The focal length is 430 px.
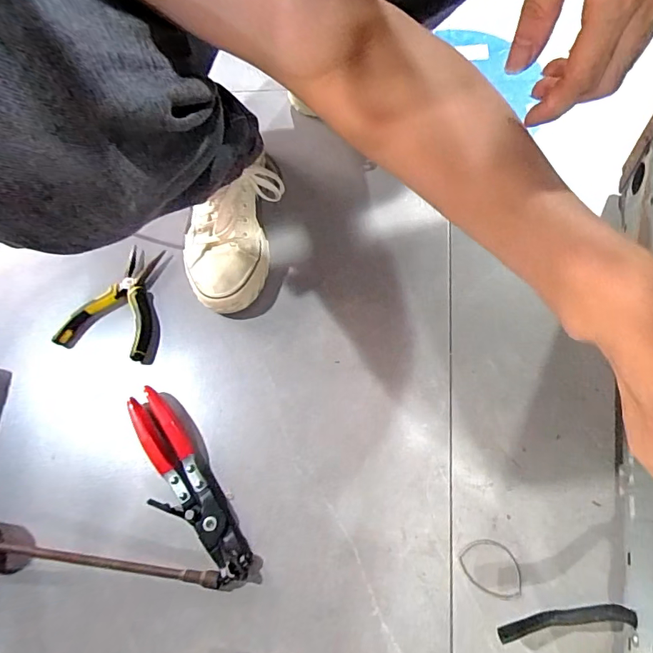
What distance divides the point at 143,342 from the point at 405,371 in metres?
0.294

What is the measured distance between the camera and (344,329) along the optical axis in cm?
49.0

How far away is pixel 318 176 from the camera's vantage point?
1.903 feet

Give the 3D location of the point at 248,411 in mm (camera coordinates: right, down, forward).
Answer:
(-77, 89, 470)

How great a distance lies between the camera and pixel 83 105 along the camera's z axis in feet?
0.581

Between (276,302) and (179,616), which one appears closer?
(179,616)

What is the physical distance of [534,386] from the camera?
41.7 centimetres

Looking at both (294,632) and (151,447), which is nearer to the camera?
(294,632)

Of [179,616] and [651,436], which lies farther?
[179,616]

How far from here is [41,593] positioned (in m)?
0.407

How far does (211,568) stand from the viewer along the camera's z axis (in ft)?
1.306

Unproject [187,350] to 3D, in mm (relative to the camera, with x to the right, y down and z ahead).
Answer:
(-152, 27, 518)

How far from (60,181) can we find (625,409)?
0.923 feet

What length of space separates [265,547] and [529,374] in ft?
1.009

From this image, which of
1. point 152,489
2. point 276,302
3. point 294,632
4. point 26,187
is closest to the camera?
point 26,187

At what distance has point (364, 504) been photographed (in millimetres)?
411

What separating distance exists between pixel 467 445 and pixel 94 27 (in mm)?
401

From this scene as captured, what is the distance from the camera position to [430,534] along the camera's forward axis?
0.384 meters

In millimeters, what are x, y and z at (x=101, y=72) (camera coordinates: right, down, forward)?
(-84, -98, 179)

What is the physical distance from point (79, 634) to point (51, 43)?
0.434 meters

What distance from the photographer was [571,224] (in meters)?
0.192

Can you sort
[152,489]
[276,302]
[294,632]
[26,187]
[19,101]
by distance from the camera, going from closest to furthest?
1. [19,101]
2. [26,187]
3. [294,632]
4. [152,489]
5. [276,302]

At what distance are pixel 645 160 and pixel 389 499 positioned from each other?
433 mm
